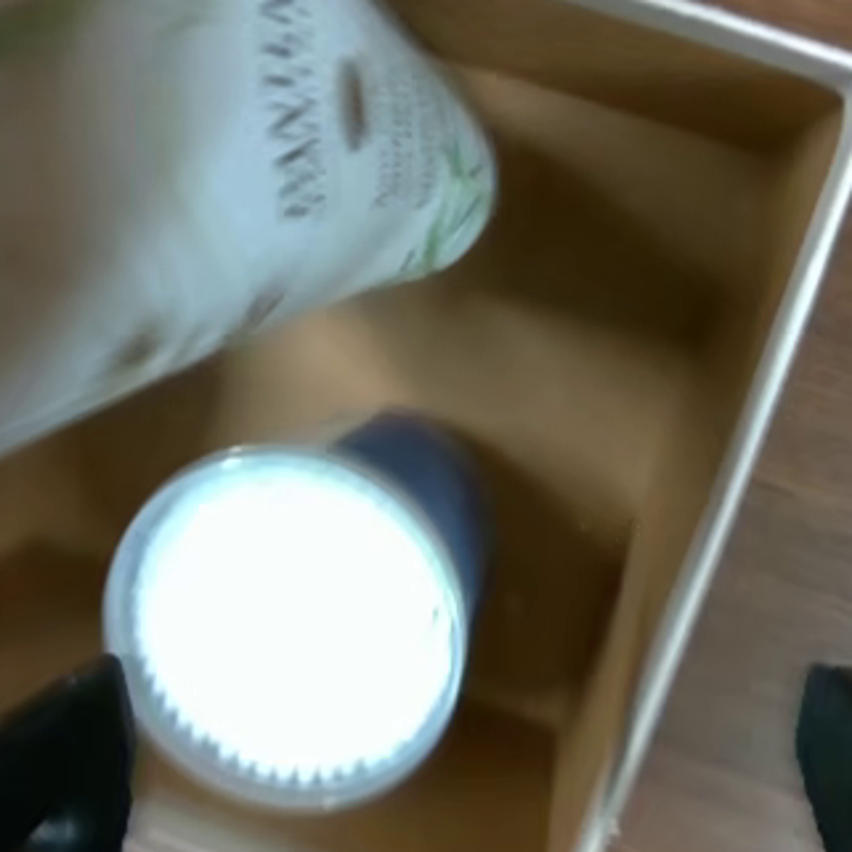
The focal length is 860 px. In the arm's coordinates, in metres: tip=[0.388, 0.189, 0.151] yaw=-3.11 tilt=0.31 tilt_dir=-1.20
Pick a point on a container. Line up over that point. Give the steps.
Container: at (593, 349)
Spot straight below the gripper: (548, 430)
Offset right in the image ≈ 0.013 m
Offset up in the image ≈ 0.025 m
Image right, in the arm's axes = (cos(yaw), sin(yaw)) = (cos(-3.11), sin(-3.11)) = (-1.000, -0.032)
Image up, in the arm's axes = (-sin(yaw), cos(yaw)) = (0.032, -1.000)
Move = offset right * image right + offset up * image up = 0.013 * (-1.000, -0.032) + 0.025 * (0.032, -1.000) = (-0.012, -0.025) m
Goal = tip + move = (0.388, 0.189) + (-0.012, -0.025) = (0.376, 0.164) m
Distance to move = sqrt((-0.012)^2 + (-0.025)^2) = 0.028 m
Lined up before the move (within 0.02 m)? 0.028 >= 0.02, so no
